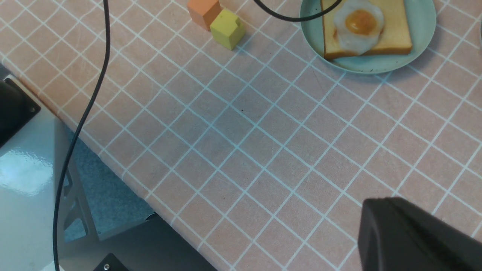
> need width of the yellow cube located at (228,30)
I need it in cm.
About 4.6 cm
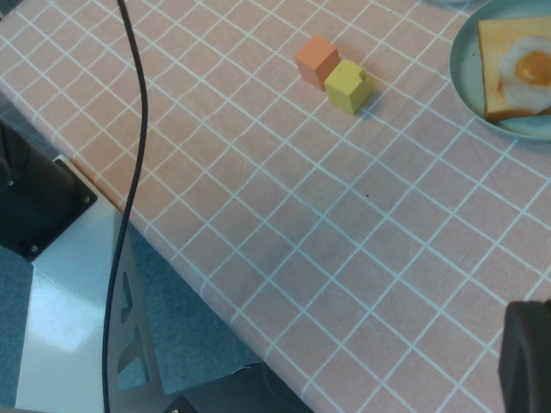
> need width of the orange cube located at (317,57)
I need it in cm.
About 4.1 cm
